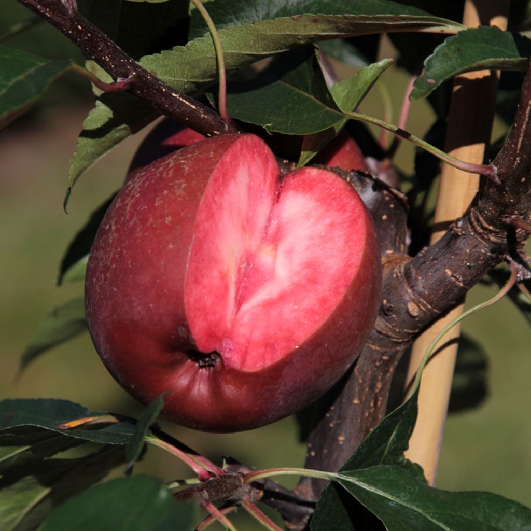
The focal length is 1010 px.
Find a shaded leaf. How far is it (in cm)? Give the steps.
Pixel: (281, 35)
Edge pixels: (140, 61), (461, 26)
Apparent size = sqrt((461 - 140)^2 + (61 - 26)^2) = 323 px
True size ≈ 8.4 cm
Depth = focal length * true size / apparent size = 1010 * 8.4 / 323 = 26.3 cm
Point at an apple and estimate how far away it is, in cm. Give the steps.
Pixel: (232, 285)
Edge pixels: (94, 340), (372, 225)
Apparent size = sqrt((372 - 94)^2 + (340 - 225)^2) = 301 px
True size ≈ 7.2 cm
Depth = focal length * true size / apparent size = 1010 * 7.2 / 301 = 24.2 cm
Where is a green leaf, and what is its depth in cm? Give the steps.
Pixel: (287, 96)
Edge pixels: (226, 103), (330, 93)
Apparent size = sqrt((330 - 226)^2 + (103 - 93)^2) = 104 px
True size ≈ 2.7 cm
Depth = focal length * true size / apparent size = 1010 * 2.7 / 104 = 26.2 cm
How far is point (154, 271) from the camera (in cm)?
23.2
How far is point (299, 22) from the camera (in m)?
0.253
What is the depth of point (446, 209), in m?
0.288
